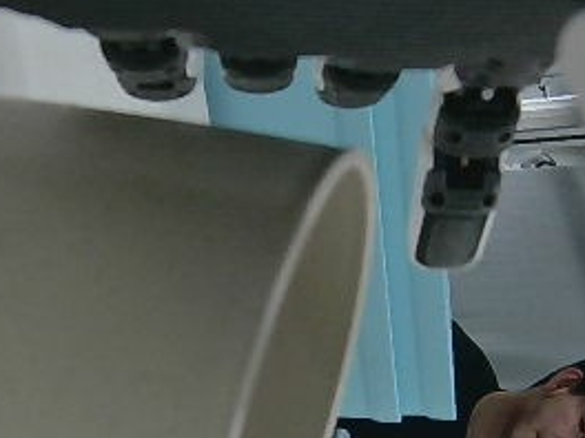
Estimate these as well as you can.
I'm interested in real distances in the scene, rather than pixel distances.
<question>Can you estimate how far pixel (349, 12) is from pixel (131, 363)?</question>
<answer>It's about 50 mm.</answer>
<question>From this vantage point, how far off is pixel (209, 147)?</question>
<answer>141 mm.</answer>
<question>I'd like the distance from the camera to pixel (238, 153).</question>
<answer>Somewhere near 139 mm.</answer>
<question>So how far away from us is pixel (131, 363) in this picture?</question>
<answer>That's 119 mm.</answer>
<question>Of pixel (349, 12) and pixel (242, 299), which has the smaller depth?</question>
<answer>It looks like pixel (349, 12) is nearer.</answer>
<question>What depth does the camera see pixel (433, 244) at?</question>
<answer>Pixel (433, 244) sits about 225 mm away.</answer>
